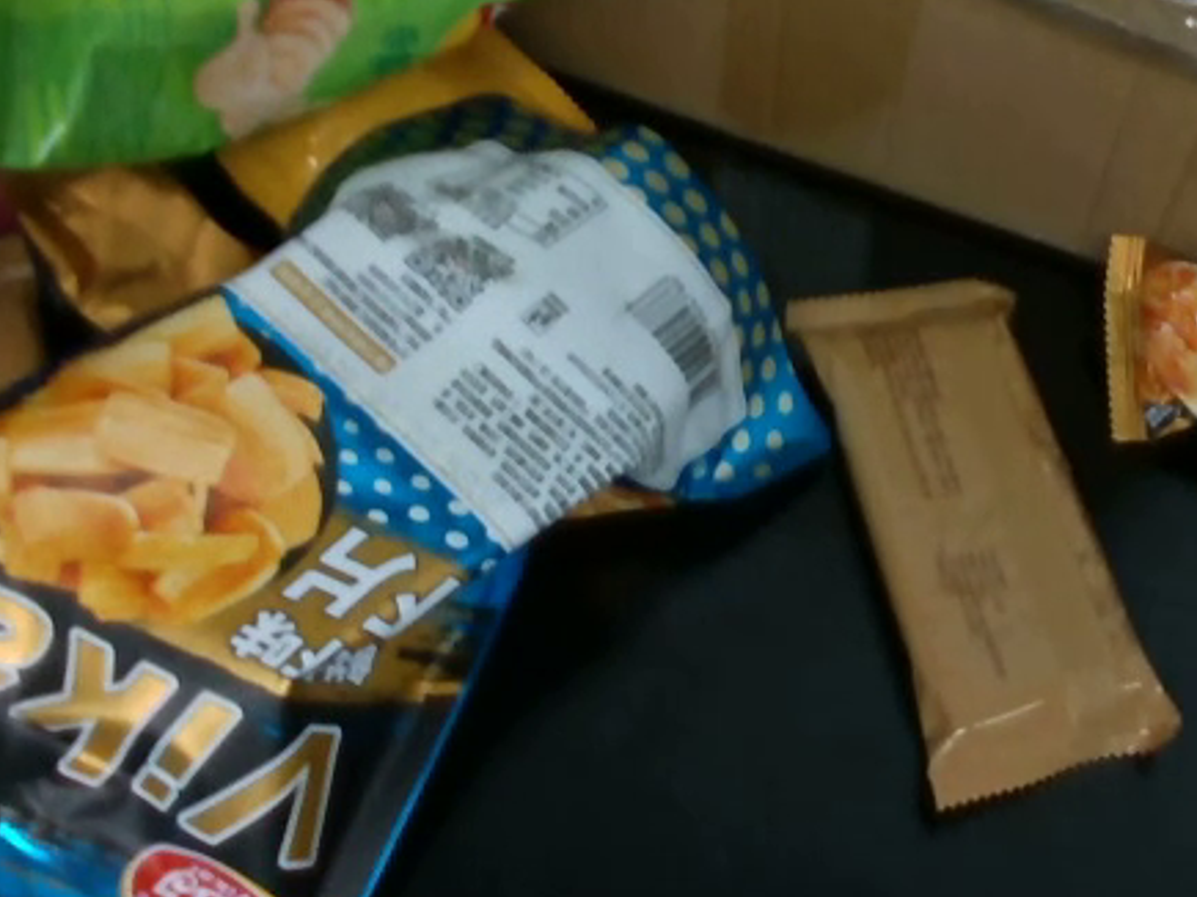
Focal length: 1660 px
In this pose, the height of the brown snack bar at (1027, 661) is 0.016 m.
